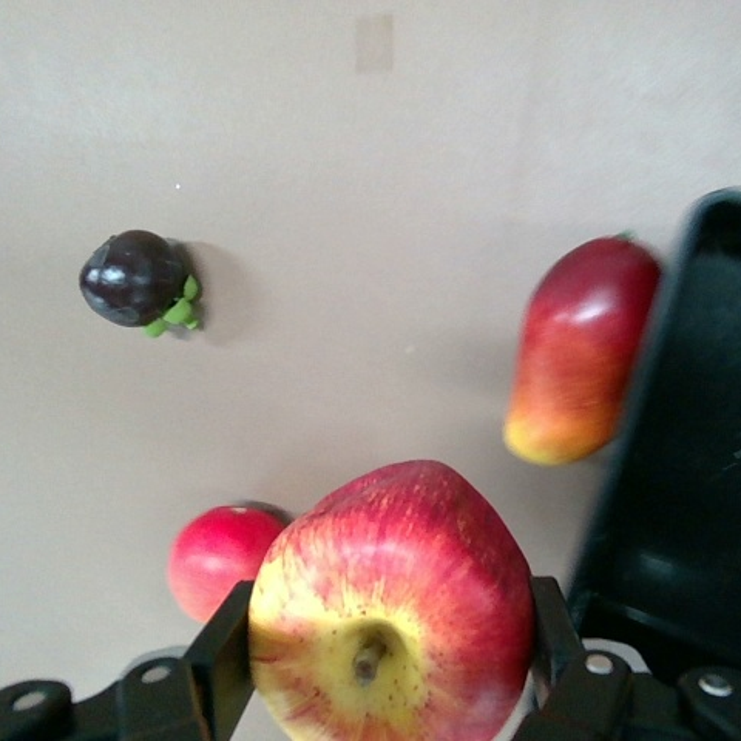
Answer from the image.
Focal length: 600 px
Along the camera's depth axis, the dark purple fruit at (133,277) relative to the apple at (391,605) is farther.
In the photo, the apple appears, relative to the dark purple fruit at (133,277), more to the right.
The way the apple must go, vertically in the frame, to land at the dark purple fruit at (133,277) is up.
